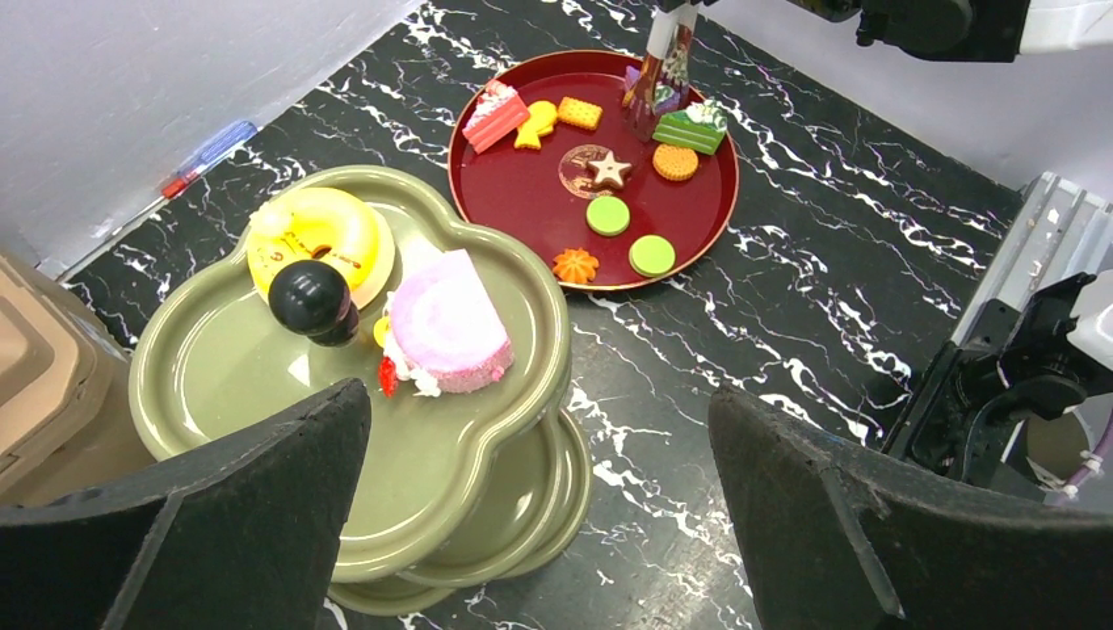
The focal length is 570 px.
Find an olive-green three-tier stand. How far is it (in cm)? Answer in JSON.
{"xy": [473, 491], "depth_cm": 24.4}
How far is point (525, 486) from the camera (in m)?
0.357
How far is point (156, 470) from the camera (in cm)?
8.7
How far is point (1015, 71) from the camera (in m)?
0.563
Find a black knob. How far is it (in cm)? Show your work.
Position in the image: (314, 311)
Endpoints: (301, 334), (333, 268)
Apparent size = √((333 − 301)² + (334 − 268)²) = 73 px
Actual size ≈ 2.7 cm
Distance = focal length × actual size ÷ apparent size = 570 × 2.7 ÷ 73 = 21.1 cm
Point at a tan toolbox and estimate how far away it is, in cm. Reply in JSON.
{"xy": [43, 442], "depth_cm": 32.9}
